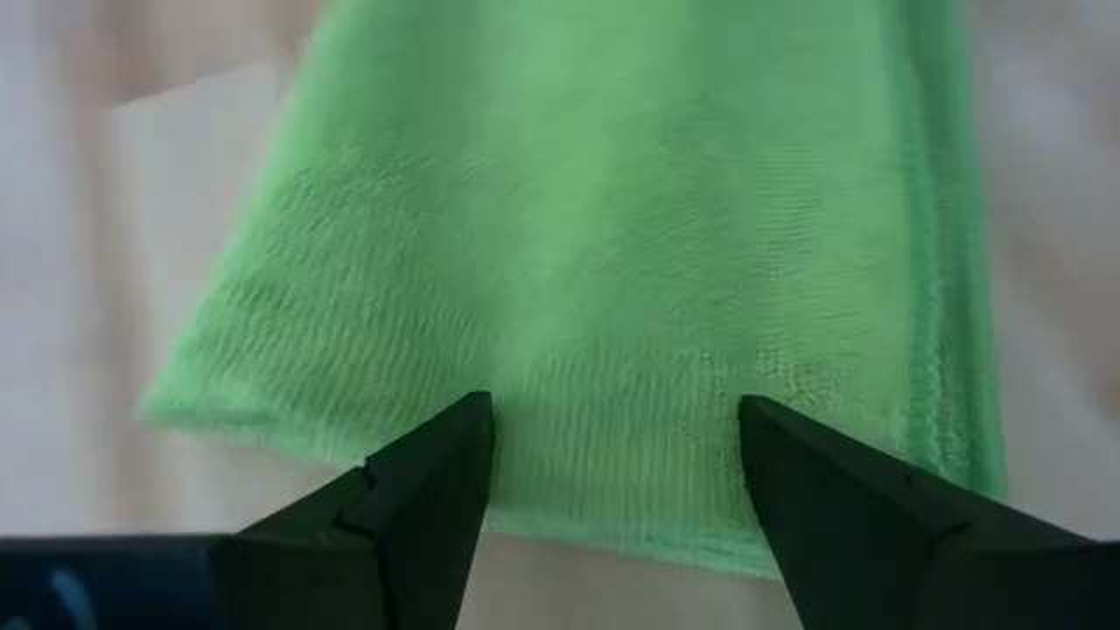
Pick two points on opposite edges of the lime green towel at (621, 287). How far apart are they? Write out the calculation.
Real span ≈ 16.1 cm
Edge pixels: (210, 287), (984, 287)
Apparent span = 984 − 210 = 774 px
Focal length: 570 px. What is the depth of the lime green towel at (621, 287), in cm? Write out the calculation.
Distance from the camera = focal length × real span / apparent span = 570 × 16.1 / 774 = 11.9 cm
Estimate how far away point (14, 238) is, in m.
0.13
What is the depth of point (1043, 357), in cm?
11.2
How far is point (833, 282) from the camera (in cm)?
12.1
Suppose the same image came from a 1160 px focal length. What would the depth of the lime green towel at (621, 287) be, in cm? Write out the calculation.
Distance from the camera = focal length × real span / apparent span = 1160 × 16.1 / 774 = 24.1 cm
